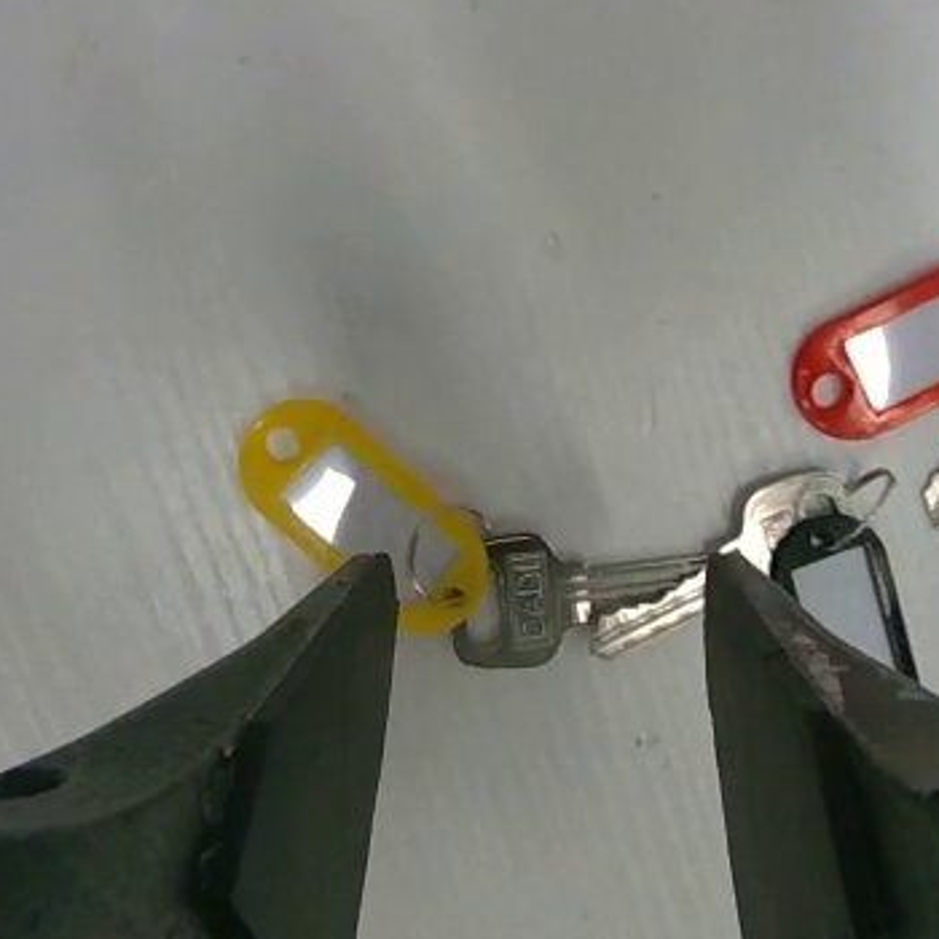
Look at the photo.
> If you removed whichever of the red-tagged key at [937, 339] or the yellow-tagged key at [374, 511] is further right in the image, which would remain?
the yellow-tagged key
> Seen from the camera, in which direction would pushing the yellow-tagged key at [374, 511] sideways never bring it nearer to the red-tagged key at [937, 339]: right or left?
left
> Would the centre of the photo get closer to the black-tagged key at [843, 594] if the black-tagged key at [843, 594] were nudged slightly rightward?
no
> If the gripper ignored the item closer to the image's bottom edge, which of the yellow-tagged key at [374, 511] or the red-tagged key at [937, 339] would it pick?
the red-tagged key
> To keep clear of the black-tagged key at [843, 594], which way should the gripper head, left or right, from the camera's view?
left
